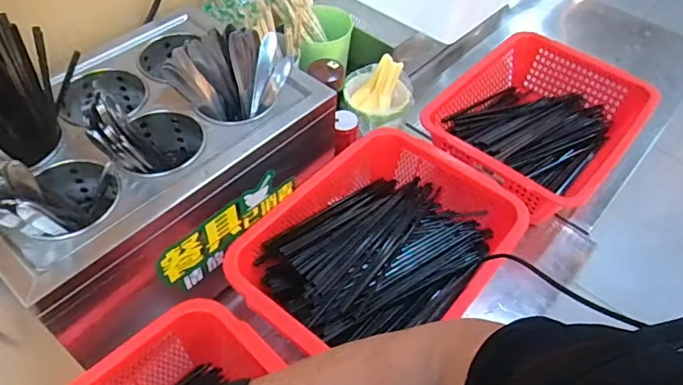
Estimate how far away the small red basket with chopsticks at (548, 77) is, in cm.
85.4
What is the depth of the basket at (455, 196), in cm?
67.2
